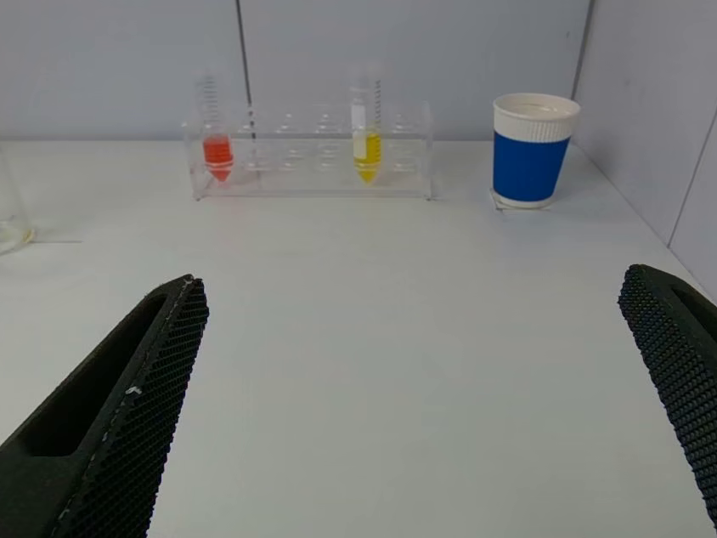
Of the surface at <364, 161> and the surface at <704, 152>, the surface at <364, 161> is lower.
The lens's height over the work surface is 23.5 cm.
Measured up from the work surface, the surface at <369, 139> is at 5.9 cm.
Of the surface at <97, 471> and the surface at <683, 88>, the surface at <97, 471> is higher.
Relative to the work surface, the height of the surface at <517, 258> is 0.0 cm.
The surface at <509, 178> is 3.2 cm above the work surface.
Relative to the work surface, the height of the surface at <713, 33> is 16.2 cm.
